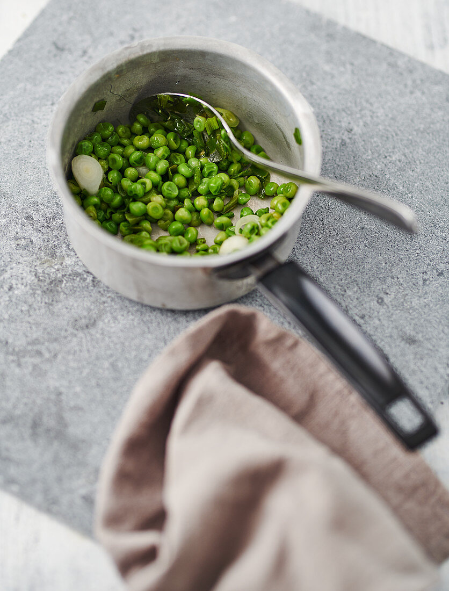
distance to the white onion slice @ x=87, y=172 minus distance to the black saucepan handle @ x=348, y=351 ... 0.062 m
d(the metal spoon @ x=319, y=182, the white onion slice @ x=87, y=172) ... 0.133 m
camera range to the pile of green peas @ x=178, y=184 ... 0.446 m
range to the stainless steel saucepan @ x=258, y=258 ... 0.377 m
distance from the saucepan rim @ x=187, y=45 to the pile of green peas @ x=178, y=184 ... 0.078 m
point x=241, y=424 distance from the black saucepan handle @ x=348, y=351 ... 0.067 m
